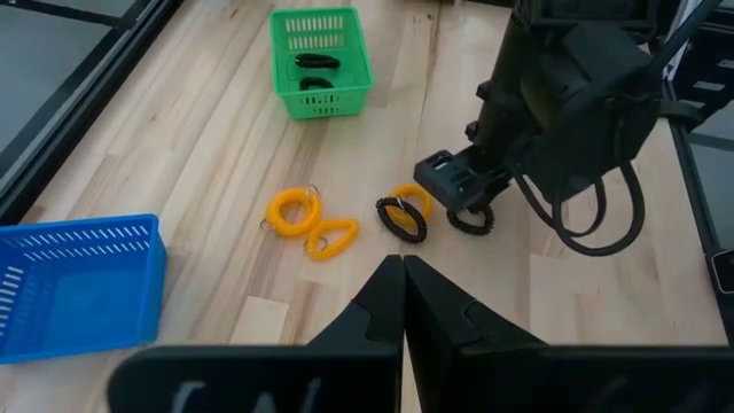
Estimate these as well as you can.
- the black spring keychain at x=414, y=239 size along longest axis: 63 mm
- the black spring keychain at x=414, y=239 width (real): 36 mm
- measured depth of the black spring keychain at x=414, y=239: 388 mm
